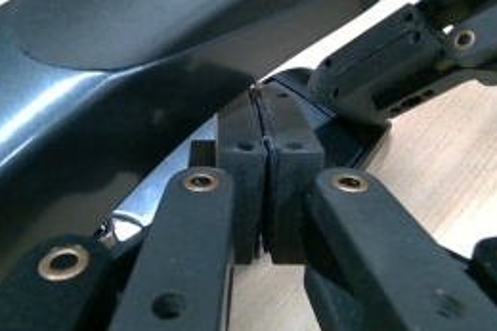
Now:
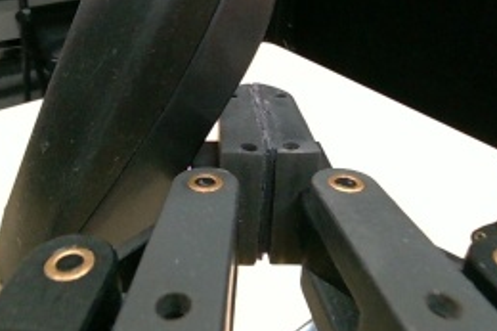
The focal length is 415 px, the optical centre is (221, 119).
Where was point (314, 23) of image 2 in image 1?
out of view
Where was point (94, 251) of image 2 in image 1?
on the gripper
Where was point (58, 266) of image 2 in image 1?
on the gripper
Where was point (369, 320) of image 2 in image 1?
on the gripper
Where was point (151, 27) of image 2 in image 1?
moved
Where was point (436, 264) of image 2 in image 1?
on the gripper
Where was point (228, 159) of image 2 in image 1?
on the gripper
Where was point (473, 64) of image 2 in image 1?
out of view
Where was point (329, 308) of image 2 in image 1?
on the gripper
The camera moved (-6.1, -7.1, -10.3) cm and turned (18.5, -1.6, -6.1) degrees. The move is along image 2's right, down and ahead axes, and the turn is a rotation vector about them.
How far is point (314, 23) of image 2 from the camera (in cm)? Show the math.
In image 1: out of view, so can't triangulate
Depth ≈ 134.2 cm
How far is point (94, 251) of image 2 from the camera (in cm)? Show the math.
In image 1: it moves with the camera, so can't triangulate
Depth ≈ 6.1 cm
